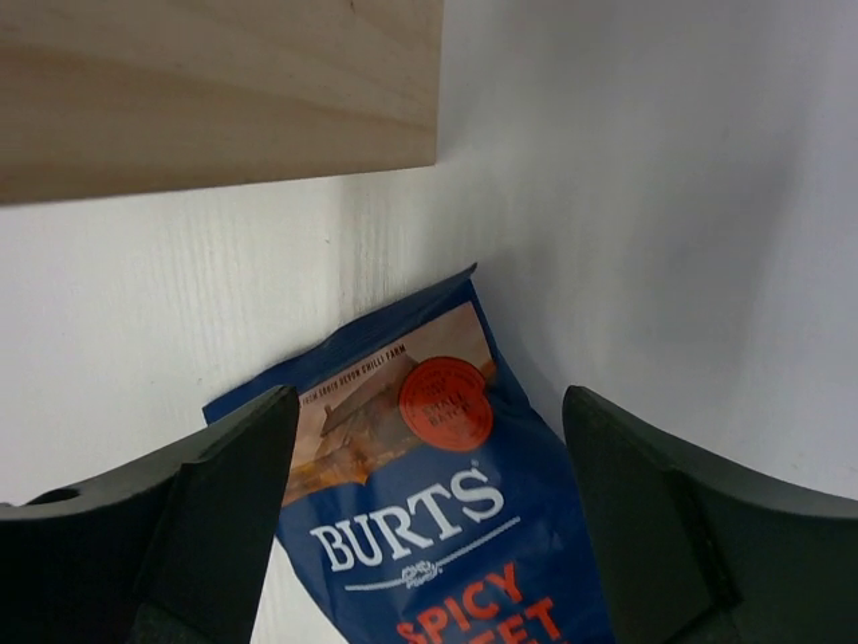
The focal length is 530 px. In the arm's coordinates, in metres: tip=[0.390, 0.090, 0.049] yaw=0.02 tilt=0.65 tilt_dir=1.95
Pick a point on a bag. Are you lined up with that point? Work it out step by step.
Bag: at (433, 529)
Spot straight below the gripper: (433, 389)
Offset right in the image ~ -0.001 m
Offset up in the image ~ -0.049 m
Image right, in the arm's axes = (cos(yaw), sin(yaw)) = (cos(0.02), sin(0.02)) = (1.000, 0.020)
Image up, in the arm's axes = (-sin(yaw), cos(yaw)) = (-0.020, 1.000)
Move = offset right * image right + offset up * image up = -0.001 * (1.000, 0.020) + (-0.049) * (-0.020, 1.000) = (0.000, -0.049) m
Goal = tip + move = (0.390, 0.090) + (0.000, -0.049) = (0.390, 0.041) m
Length of the move = sqrt(0.000**2 + (-0.049)**2) = 0.049 m
Lined up (within 0.02 m)? 0.049 >= 0.02, so no
